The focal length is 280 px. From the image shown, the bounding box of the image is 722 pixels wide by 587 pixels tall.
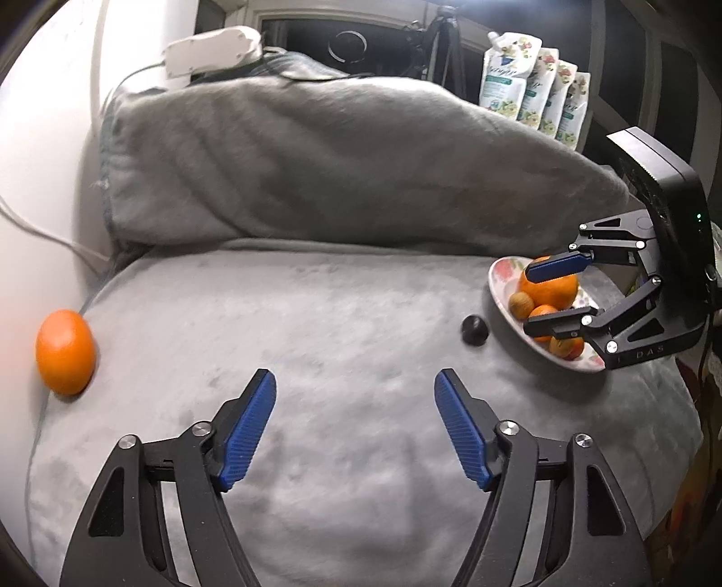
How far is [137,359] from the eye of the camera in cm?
17.4

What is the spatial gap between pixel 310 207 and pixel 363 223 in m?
0.06

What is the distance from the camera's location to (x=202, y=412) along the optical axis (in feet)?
0.52

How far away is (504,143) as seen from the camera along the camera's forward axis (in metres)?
0.25

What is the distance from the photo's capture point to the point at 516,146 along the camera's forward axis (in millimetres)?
256

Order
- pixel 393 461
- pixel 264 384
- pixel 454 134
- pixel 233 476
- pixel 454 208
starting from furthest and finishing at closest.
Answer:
pixel 454 208 → pixel 454 134 → pixel 393 461 → pixel 264 384 → pixel 233 476

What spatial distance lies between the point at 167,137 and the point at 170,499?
0.32m

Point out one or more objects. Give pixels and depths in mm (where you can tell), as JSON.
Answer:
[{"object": "soft gray blanket", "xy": [338, 324], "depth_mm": 234}, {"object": "big orange", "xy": [66, 351]}]

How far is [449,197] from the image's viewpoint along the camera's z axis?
0.29m

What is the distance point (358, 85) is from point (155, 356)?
30.6 centimetres

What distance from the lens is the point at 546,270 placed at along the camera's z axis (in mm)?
187

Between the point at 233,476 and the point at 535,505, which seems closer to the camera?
the point at 233,476

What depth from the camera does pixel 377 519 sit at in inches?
4.76

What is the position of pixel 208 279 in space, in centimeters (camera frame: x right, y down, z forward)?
(-15.0, -2.1, 25.5)

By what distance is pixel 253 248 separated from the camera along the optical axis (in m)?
0.30

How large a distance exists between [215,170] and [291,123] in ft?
0.31

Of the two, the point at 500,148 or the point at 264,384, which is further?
the point at 500,148

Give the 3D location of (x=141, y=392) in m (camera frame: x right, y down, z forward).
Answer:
(-0.162, 0.069, 0.155)
